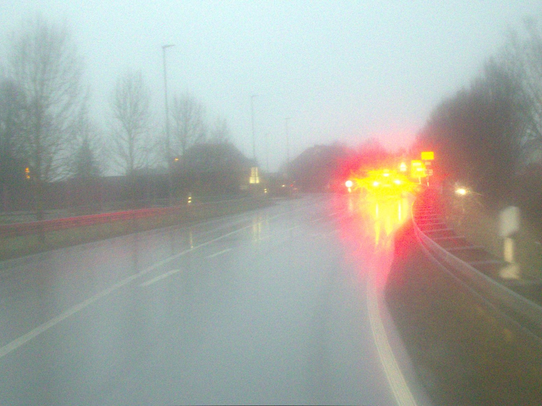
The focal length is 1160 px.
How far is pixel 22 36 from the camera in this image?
4106 centimetres

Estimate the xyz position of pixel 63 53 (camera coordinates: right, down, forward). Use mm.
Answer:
(-7407, -5319, 41382)

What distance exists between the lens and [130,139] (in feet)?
185

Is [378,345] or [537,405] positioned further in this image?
[378,345]

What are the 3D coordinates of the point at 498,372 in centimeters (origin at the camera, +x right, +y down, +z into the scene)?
(181, 135, 929)

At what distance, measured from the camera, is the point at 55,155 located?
136 feet

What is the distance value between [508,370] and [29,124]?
1353 inches

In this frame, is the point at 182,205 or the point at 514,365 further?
the point at 182,205

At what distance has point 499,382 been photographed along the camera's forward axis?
894 centimetres

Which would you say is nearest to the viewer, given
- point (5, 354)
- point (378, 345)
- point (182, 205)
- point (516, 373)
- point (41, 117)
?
point (516, 373)

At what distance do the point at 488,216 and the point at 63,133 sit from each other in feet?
114

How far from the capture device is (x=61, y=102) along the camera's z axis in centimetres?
4129

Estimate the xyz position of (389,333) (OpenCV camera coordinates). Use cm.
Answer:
(118, 129, 1157)

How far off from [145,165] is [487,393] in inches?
1917

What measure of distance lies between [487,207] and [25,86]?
34552 mm

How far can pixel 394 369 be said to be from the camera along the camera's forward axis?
30.8 feet

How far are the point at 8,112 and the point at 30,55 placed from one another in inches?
85.2

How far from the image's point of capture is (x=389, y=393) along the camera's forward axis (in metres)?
8.52

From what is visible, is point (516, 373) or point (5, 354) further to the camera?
point (5, 354)

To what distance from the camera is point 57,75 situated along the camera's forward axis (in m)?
40.9

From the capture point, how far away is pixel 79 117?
41.5m

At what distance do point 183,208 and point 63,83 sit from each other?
1244cm

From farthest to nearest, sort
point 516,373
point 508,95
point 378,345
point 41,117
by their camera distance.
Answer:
point 41,117, point 508,95, point 378,345, point 516,373
